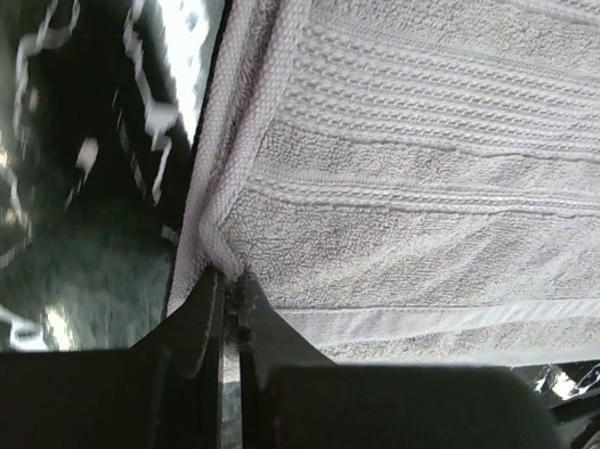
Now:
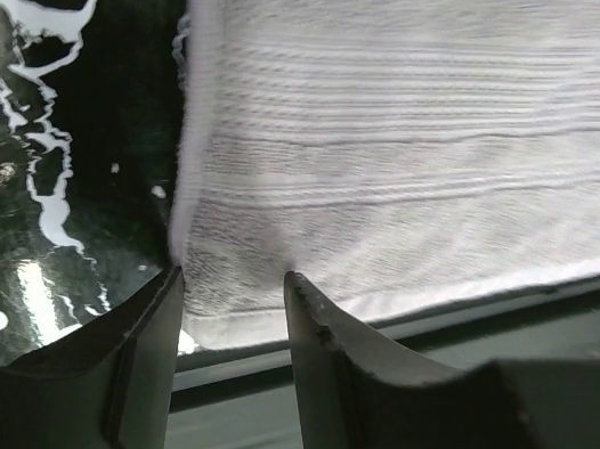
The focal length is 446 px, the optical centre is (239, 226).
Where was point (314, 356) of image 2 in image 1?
on the gripper
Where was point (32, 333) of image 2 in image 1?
out of view
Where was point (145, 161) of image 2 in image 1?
moved
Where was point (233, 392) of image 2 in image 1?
out of view
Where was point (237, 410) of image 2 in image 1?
out of view
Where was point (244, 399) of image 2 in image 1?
out of view
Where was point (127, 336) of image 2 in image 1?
on the gripper
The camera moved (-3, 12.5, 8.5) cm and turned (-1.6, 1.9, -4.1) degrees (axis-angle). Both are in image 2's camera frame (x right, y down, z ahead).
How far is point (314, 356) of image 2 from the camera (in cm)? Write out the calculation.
Same point in image 1: it moves with the camera, so can't triangulate
Estimated depth ≈ 10.0 cm
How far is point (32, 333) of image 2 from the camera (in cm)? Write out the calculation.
Same point in image 1: out of view, so can't triangulate
Estimated depth ≈ 15.2 cm
